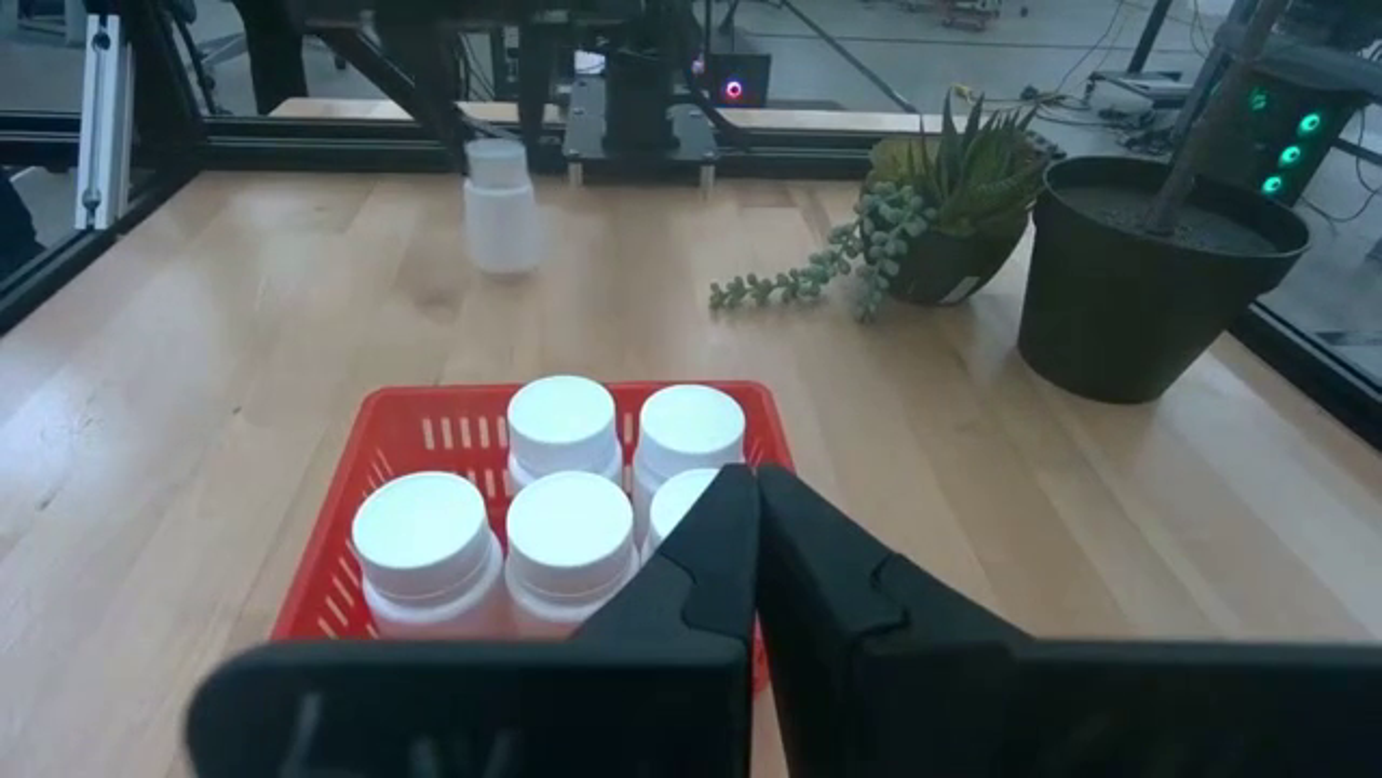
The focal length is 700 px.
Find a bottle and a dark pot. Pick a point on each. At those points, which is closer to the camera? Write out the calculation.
Bottle: at (573, 552), depth ≈ 19.7 cm
Dark pot: at (953, 266), depth ≈ 41.3 cm
Depths: 19.7 < 41.3
Answer: bottle
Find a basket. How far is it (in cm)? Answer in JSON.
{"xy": [428, 428], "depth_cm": 26.9}
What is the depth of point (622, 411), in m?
0.280
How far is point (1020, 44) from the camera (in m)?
4.338
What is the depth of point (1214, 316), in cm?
33.1
